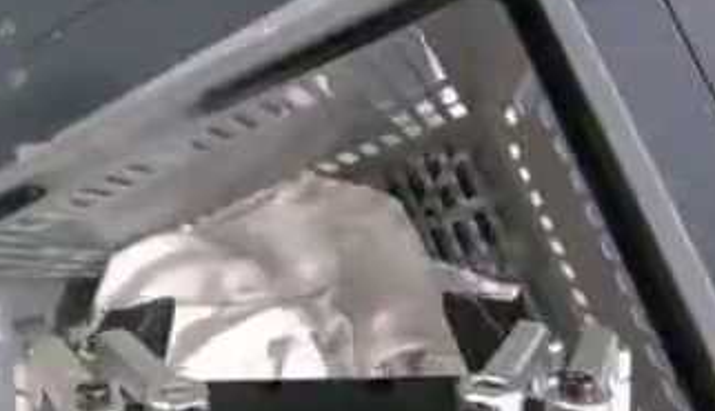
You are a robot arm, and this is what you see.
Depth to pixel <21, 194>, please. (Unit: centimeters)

~33.2 centimeters

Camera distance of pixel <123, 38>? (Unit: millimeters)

~546 millimeters

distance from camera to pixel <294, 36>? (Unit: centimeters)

~29.1 centimeters

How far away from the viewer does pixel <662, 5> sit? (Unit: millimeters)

~454 millimeters

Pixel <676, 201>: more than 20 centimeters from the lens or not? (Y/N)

Y

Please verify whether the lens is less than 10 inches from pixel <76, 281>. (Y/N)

N

